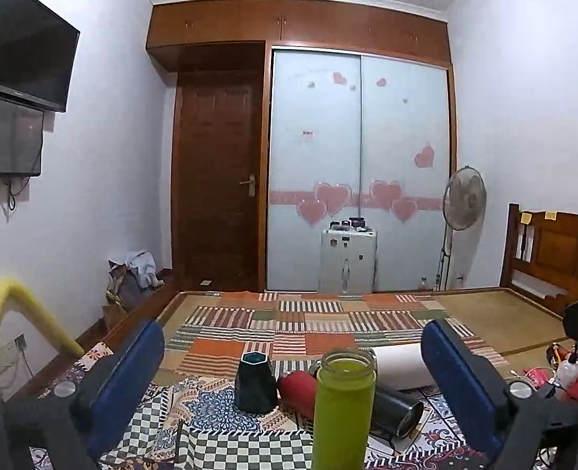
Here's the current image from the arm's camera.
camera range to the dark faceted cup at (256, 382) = 1.5 feet
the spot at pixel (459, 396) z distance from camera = 0.3 feet
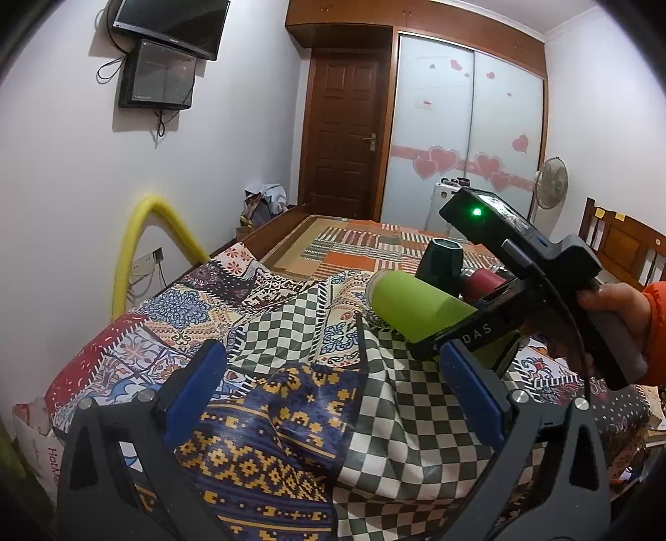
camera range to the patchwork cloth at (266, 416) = 0.4 feet
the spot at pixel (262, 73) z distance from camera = 5.1 feet
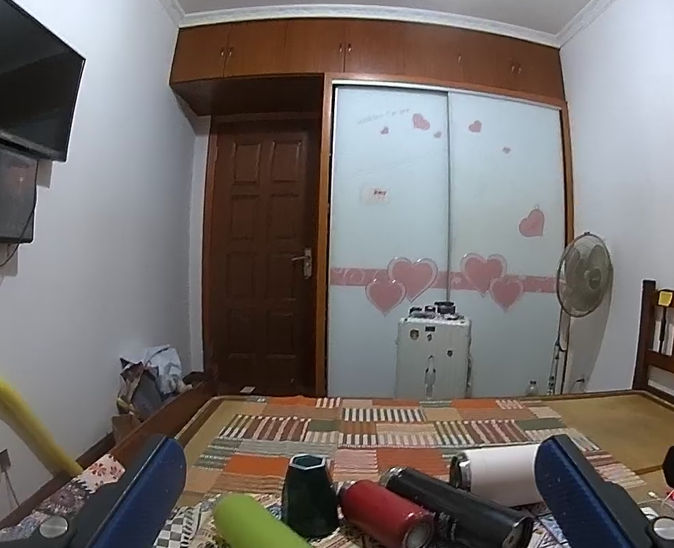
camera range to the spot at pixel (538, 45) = 7.7 feet
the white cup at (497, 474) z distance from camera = 1.5 feet
